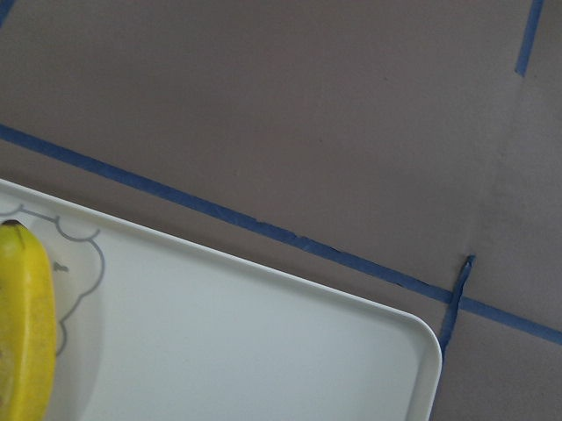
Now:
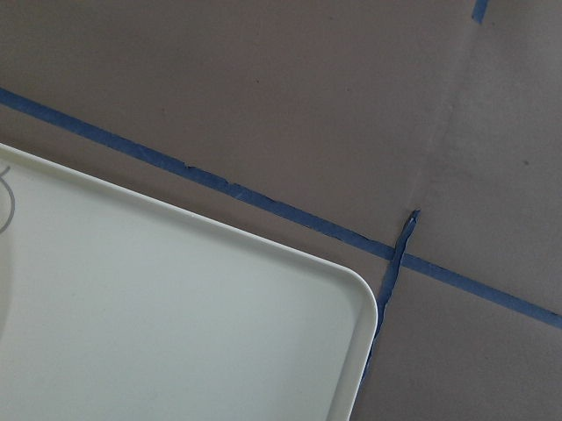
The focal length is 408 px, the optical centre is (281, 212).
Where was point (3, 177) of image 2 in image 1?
[94, 239]
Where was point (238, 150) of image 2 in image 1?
[304, 205]
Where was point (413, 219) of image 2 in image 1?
[468, 264]
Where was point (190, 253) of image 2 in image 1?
[265, 304]
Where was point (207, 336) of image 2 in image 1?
[283, 382]
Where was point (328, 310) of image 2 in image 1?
[394, 354]
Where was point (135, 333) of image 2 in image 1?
[218, 381]
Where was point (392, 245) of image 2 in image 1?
[450, 289]
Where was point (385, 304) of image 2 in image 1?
[445, 346]
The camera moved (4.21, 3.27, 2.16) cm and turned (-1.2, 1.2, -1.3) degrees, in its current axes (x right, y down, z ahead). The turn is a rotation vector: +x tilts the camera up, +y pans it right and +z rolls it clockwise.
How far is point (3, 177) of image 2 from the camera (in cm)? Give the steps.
Match in image 1: (94, 239)
Lens distortion: small
Without the rotation = (94, 239) rotated by (1.2, -1.2, 1.3) degrees = (83, 226)
Disparity in x = 83 - 3 = 80 px
Pixels from centre = 83 - 281 = -198 px
Depth = (focal length * move right - pixels from centre * move ahead) / disparity = (408 * 4.21 - (-198) * 2.16) / 80 = (1717.68 - (-427.68)) / 80 = 2145.36 / 80 = 26.8 cm
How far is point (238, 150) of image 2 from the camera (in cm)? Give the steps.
Match in image 1: (304, 205)
Lens distortion: small
Without the rotation = (304, 205) rotated by (1.2, -1.2, 1.3) degrees = (296, 197)
Disparity in x = 296 - 238 = 58 px
Pixels from centre = 296 - 281 = 15 px
Depth = (focal length * move right - pixels from centre * move ahead) / disparity = (408 * 4.21 - 15 * 2.16) / 58 = (1717.68 - 32.4) / 58 = 1685.28 / 58 = 29.1 cm
